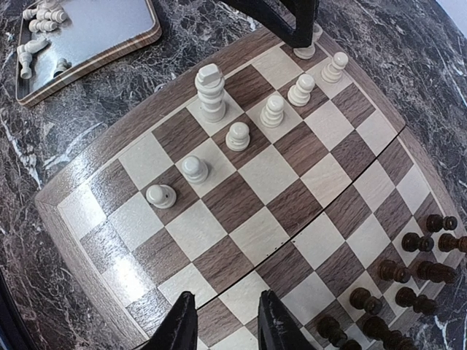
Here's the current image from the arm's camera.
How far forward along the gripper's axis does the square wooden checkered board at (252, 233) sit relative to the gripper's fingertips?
6.6 centimetres.
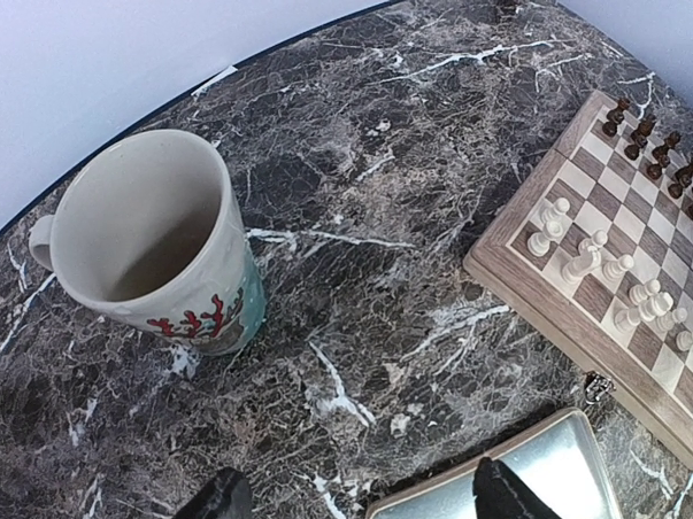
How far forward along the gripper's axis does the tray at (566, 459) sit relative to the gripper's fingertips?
10.1 centimetres.
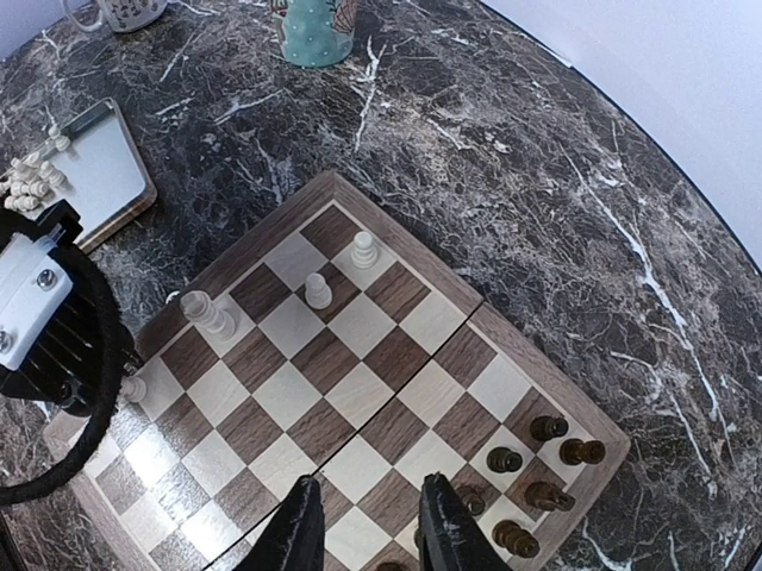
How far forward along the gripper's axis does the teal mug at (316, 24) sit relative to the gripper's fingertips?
31.6 centimetres.
